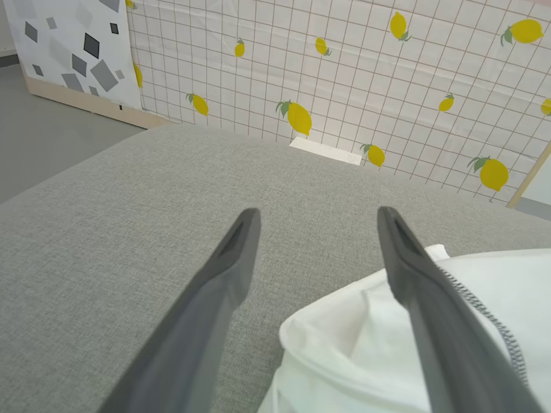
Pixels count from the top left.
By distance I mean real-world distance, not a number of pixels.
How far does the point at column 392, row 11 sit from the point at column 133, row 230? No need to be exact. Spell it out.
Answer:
seventy-three centimetres
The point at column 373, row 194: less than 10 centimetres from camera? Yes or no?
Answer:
no
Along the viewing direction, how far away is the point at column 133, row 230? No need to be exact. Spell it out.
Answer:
twenty-six centimetres
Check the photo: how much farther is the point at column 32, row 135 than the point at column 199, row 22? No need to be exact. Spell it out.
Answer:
nineteen centimetres
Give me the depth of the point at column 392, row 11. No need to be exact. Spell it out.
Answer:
sixty-five centimetres
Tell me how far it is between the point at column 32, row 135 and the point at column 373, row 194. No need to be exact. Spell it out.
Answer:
one hundred fifteen centimetres
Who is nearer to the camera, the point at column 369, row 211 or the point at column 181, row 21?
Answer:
the point at column 369, row 211
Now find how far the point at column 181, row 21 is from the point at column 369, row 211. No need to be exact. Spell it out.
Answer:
eighty-four centimetres
